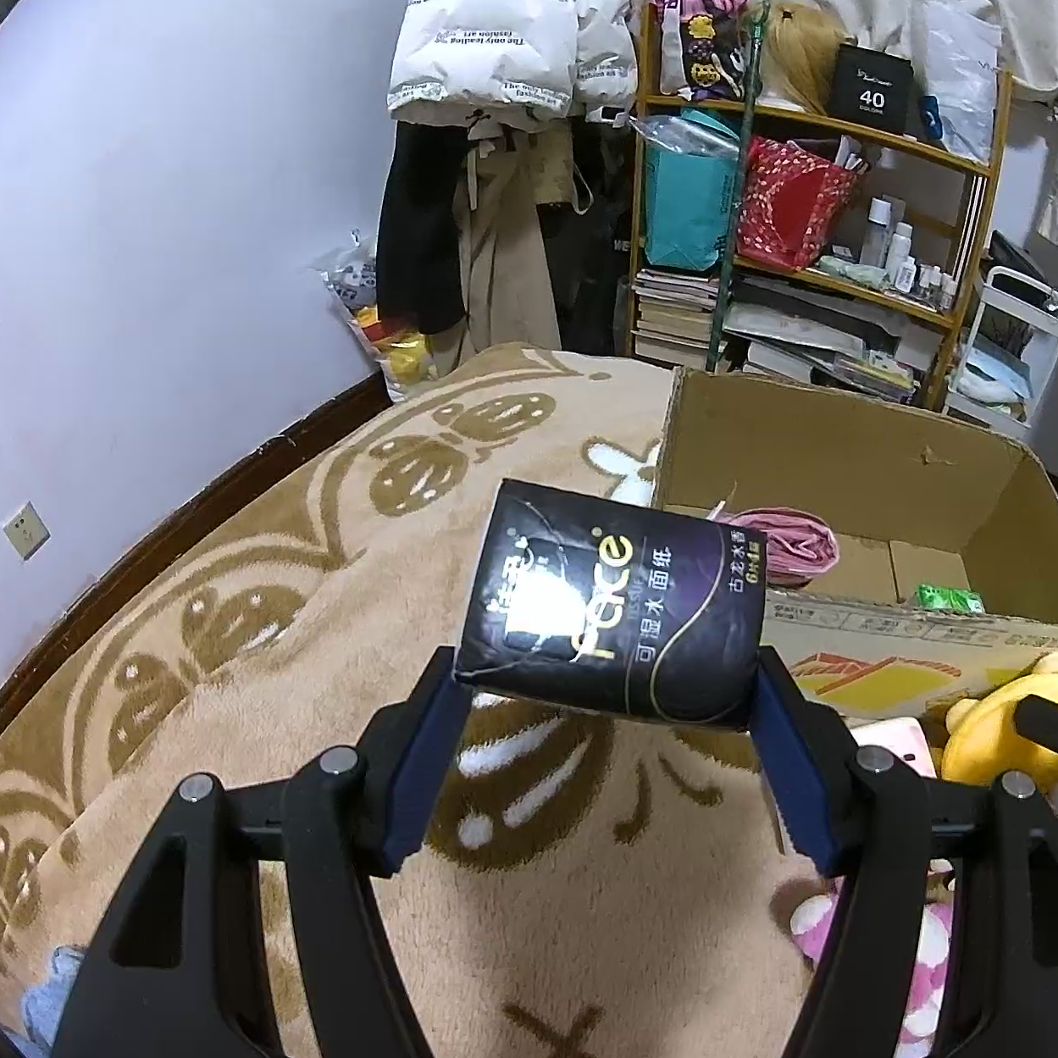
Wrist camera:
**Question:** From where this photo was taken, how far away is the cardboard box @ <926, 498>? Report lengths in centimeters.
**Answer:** The cardboard box @ <926, 498> sits about 30.3 centimeters away.

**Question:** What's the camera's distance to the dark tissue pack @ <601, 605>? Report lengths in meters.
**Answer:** That's 0.104 meters.

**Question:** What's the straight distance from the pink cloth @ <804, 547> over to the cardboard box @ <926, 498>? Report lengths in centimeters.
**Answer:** I'd say 20.1 centimeters.

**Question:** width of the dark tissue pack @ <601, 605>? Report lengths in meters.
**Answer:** Just about 0.060 meters.

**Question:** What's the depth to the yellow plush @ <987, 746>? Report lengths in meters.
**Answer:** Looks like 0.172 meters.

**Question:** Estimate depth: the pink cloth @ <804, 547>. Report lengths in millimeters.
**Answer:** 169 millimeters from the camera.

